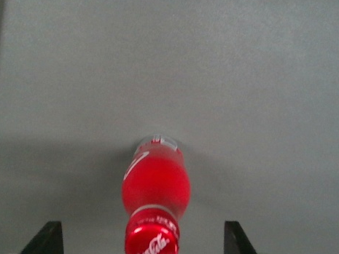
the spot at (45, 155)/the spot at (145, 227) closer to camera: spot at (145, 227)
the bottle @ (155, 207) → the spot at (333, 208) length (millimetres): 273
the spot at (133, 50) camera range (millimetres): 295
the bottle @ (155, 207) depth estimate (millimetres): 142
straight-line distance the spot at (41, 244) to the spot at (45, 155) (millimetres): 208
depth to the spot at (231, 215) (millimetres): 322
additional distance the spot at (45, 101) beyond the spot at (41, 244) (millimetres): 182
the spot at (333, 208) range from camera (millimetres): 326
